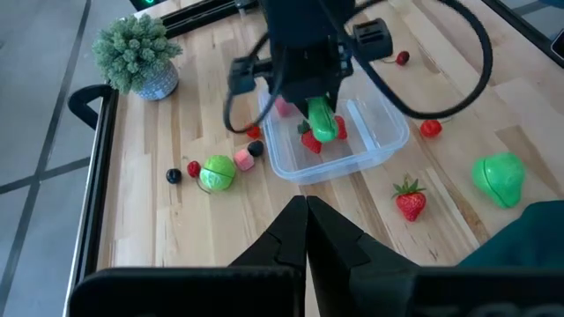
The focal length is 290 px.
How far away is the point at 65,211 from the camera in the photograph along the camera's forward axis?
67.20 inches

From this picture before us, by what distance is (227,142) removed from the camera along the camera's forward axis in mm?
473

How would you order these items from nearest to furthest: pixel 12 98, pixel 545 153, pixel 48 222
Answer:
1. pixel 545 153
2. pixel 48 222
3. pixel 12 98

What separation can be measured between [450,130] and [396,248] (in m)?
0.18

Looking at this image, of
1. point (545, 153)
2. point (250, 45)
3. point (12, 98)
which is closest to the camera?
point (545, 153)

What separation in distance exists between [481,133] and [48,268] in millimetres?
2022

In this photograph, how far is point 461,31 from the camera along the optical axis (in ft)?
1.56

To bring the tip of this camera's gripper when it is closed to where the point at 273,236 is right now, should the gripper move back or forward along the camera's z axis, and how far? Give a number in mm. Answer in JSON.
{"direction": "back", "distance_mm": 39}

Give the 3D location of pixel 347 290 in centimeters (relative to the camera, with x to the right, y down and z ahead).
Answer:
(1.3, 2.8, 6.1)

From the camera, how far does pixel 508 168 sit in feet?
0.99

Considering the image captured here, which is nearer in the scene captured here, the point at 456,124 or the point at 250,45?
the point at 456,124

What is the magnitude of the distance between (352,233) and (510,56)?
0.51 meters

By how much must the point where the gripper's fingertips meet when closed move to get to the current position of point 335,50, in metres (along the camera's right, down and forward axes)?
(0.041, -0.129, 0.174)

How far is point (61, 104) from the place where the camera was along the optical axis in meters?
2.30

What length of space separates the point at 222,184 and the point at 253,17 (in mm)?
438

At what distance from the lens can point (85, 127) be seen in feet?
6.81

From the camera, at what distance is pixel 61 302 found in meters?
1.41

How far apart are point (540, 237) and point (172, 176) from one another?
0.46 m

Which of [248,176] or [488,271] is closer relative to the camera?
[488,271]

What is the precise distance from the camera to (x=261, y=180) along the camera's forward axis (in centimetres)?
41.7

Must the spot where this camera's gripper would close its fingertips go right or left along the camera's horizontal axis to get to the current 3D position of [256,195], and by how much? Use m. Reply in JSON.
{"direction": "left", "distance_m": 0.051}

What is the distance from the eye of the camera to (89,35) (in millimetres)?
2808

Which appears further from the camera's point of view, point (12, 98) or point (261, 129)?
point (12, 98)

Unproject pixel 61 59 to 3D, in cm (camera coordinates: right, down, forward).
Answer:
(-212.0, -96.8, 268.0)

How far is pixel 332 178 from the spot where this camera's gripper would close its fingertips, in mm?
285

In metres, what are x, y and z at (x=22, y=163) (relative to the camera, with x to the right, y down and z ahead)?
(-1.880, 0.015, 2.026)

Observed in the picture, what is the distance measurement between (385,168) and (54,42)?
12.278 feet
